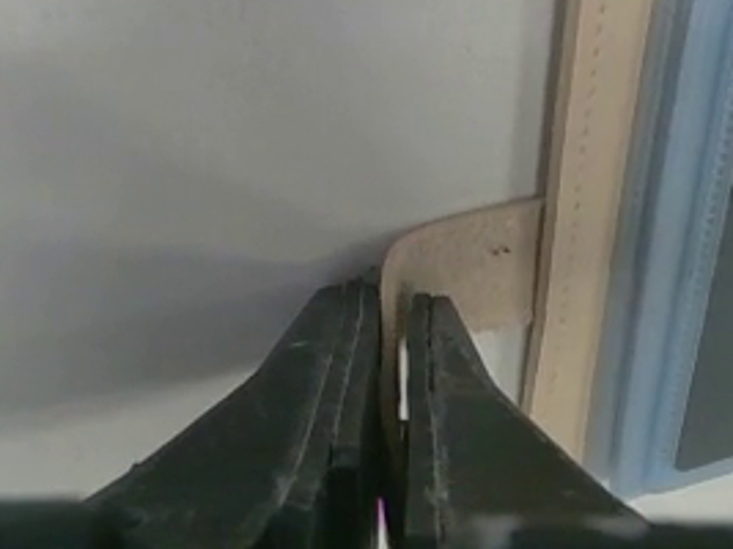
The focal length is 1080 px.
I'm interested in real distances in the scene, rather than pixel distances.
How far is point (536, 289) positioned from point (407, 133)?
35 mm

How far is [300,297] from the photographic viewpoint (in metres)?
0.147

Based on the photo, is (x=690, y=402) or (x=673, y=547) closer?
(x=673, y=547)

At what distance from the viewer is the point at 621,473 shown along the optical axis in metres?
0.178

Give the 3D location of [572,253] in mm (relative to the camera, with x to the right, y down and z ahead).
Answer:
(29, -3, 150)

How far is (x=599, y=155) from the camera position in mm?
141

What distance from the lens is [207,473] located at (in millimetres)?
85

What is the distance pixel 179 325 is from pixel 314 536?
0.076 m

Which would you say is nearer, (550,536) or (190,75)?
(550,536)

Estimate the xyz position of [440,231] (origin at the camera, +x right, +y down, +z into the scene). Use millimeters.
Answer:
(10, -6, 145)

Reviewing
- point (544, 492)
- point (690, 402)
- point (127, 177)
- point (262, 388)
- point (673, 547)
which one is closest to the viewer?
point (673, 547)

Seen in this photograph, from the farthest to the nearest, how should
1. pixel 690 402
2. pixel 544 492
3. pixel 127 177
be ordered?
pixel 690 402 → pixel 127 177 → pixel 544 492

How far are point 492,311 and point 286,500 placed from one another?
0.082 meters

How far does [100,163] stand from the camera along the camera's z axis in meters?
0.126

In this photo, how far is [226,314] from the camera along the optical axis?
0.475ft

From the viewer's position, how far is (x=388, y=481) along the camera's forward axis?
0.381 ft

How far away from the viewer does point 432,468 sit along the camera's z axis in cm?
8.6

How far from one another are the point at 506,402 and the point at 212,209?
1.97 inches

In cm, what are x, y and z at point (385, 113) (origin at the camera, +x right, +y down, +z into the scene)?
(0.2, -2.0, 13.2)

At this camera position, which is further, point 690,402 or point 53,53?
point 690,402

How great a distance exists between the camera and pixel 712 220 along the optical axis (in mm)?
148

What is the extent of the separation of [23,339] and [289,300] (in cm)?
3.4
